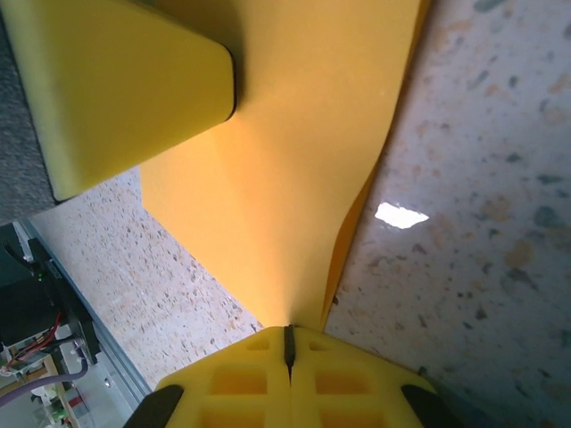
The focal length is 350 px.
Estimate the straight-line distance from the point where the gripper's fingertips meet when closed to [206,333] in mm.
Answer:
57

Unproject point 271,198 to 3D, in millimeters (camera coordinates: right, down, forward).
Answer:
(-4, -4, 81)

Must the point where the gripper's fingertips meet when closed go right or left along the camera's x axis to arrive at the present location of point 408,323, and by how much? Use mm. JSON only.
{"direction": "right", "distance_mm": 22}

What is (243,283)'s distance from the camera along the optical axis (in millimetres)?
104

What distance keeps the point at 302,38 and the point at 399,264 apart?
0.044 meters

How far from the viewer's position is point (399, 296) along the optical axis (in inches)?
2.58

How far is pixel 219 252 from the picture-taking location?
4.26 inches

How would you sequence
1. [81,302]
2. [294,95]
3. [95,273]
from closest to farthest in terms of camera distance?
[294,95]
[95,273]
[81,302]

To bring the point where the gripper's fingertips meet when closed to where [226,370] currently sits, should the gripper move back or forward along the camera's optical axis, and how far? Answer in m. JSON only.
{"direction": "back", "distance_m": 0.024}

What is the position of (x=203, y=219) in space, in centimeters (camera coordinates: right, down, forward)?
(-2.6, 0.1, 10.9)

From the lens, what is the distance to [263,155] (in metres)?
0.078

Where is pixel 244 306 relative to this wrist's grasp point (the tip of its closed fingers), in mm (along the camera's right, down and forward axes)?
(-14, -7, 15)

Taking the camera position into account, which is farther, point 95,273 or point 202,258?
point 95,273

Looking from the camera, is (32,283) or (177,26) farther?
(32,283)

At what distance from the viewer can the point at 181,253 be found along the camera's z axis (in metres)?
0.131

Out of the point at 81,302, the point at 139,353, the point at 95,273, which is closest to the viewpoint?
the point at 139,353

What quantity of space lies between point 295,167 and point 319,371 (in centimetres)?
4.1

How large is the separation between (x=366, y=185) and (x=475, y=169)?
18 mm

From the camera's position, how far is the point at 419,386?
62mm

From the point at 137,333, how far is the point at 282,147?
0.194 metres

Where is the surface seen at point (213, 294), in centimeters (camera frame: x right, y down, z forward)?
(-2.6, 2.7, 12.2)

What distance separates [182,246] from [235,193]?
48 mm

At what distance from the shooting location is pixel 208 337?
13.9cm

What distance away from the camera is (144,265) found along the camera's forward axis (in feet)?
0.552

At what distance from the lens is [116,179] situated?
6.24 inches

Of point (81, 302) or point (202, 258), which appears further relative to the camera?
point (81, 302)

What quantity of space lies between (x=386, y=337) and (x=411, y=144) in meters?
0.040
